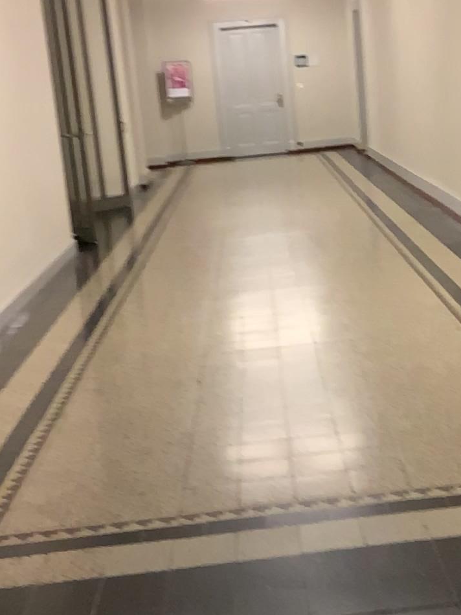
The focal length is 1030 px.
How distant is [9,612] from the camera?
3.09m

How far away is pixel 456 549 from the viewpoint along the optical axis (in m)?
3.12

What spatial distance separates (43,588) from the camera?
3194mm

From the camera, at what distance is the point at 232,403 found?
4656 mm

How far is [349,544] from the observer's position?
3.23 meters

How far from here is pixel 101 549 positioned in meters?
3.36

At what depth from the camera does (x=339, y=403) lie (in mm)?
4498

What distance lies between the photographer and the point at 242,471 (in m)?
3.90
